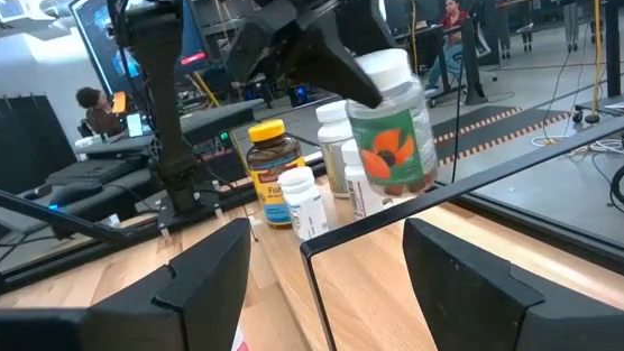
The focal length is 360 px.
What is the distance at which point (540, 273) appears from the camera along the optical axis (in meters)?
0.345

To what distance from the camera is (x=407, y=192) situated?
0.310 metres

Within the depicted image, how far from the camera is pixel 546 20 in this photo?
4337 millimetres

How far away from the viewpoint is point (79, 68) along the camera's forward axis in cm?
436.2

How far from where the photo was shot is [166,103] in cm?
57.5

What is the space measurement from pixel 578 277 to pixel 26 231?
1.039 m

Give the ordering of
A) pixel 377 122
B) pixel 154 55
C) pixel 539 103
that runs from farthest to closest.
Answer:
pixel 539 103 → pixel 154 55 → pixel 377 122

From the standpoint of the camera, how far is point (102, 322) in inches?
1.47

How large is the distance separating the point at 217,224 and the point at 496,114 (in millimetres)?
3487

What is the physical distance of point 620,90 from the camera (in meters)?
2.896

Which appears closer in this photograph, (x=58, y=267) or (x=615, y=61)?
(x=58, y=267)

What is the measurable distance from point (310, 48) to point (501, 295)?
0.700 ft

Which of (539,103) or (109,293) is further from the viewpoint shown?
(539,103)

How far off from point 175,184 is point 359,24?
0.515 m

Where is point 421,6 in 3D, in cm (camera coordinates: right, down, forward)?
(112.3, -174.3, 372.1)

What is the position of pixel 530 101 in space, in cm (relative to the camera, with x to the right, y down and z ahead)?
(205.9, -70.1, 347.0)

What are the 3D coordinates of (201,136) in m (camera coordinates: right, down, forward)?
(-0.342, -0.122, 1.109)

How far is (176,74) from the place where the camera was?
3.455 feet

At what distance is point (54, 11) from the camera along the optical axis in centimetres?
409.2

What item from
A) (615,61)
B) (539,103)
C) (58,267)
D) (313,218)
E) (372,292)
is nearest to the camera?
(372,292)

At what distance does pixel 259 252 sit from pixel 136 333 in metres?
0.508
